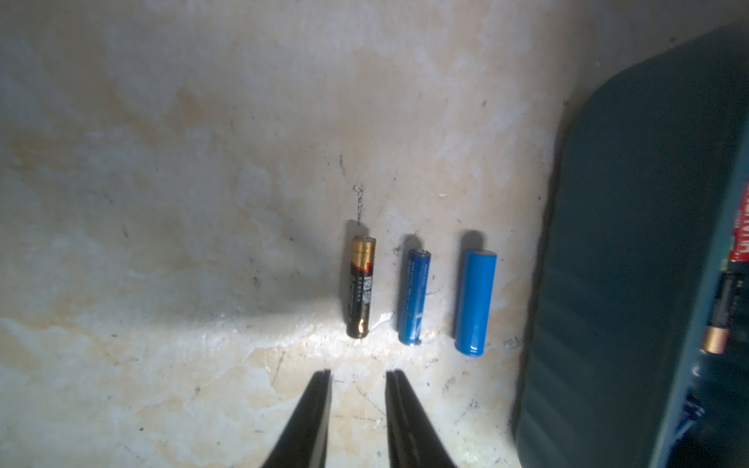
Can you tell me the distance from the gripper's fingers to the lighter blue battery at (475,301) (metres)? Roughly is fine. 0.06 m
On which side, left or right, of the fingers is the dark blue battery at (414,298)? right
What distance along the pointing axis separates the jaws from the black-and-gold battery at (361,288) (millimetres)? 29 mm
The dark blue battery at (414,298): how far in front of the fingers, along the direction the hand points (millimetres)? 33 mm
